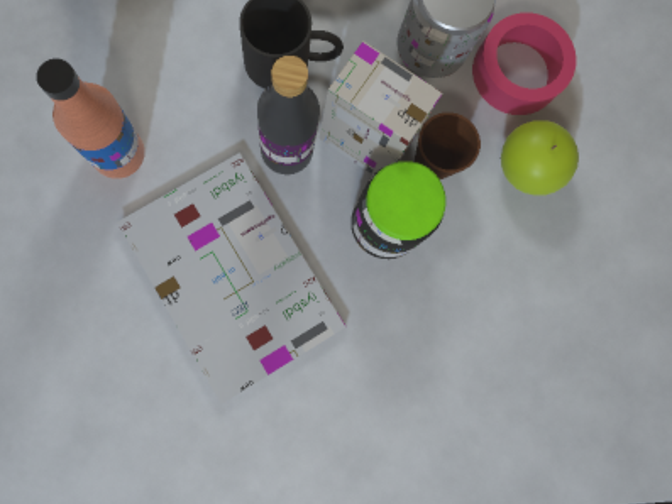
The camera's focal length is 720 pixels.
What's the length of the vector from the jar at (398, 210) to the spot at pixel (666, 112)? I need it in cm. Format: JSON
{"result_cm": 40.1}

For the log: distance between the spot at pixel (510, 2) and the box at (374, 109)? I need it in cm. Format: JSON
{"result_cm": 31.5}

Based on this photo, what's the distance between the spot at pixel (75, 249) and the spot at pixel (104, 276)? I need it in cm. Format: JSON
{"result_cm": 4.4}

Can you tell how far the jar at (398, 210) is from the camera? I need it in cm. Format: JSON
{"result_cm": 67.5}

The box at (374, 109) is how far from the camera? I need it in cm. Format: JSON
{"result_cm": 66.2}

